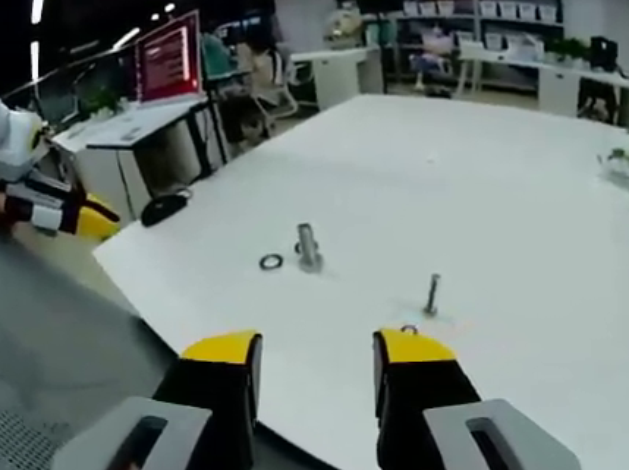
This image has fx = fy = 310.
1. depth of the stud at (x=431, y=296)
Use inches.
It's 12.2 in away.
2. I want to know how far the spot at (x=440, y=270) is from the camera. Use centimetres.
Depth: 38.0 cm.
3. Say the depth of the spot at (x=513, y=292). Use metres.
Somewhere near 0.322 m.
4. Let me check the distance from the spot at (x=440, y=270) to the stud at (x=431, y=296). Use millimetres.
83 mm
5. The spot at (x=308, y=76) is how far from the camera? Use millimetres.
3647 mm, roughly.
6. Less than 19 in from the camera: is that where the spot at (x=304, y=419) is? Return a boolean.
true
